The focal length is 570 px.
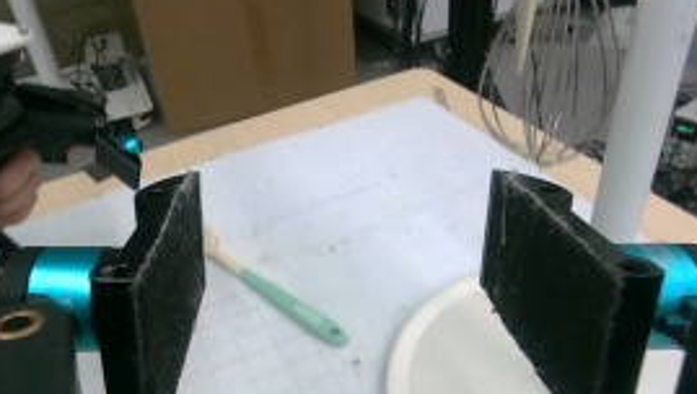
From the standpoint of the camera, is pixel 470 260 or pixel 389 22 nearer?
pixel 470 260

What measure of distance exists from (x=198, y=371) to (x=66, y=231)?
0.751 ft

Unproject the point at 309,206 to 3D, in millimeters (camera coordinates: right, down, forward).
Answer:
(-37, 8, 511)

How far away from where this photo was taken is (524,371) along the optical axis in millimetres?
345

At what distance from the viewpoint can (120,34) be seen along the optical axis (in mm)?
2217

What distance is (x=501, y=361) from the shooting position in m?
0.352

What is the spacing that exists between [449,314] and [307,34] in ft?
5.677

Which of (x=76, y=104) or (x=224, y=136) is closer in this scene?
(x=76, y=104)

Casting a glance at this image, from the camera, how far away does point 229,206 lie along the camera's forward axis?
1.703 feet

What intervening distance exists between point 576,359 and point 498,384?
277 mm

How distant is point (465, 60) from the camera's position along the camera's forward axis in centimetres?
148.6

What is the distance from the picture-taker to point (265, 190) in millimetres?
536

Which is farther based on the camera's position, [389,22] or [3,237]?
[389,22]

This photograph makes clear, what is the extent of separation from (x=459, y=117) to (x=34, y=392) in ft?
2.060

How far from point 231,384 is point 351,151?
28.9 cm

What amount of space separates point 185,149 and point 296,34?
1408 millimetres

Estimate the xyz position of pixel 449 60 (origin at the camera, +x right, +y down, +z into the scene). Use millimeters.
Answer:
(261, -359, 1519)

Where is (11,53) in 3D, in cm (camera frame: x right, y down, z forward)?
(-19.9, -8.5, 31.1)

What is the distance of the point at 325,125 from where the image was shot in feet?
2.180

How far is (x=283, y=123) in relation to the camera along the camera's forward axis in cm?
67.7

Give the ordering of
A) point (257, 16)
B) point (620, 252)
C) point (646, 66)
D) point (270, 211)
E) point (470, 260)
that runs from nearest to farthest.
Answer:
point (620, 252) < point (646, 66) < point (470, 260) < point (270, 211) < point (257, 16)

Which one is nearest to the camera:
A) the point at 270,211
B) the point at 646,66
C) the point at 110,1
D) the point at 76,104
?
the point at 646,66

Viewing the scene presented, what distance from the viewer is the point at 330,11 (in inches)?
77.61
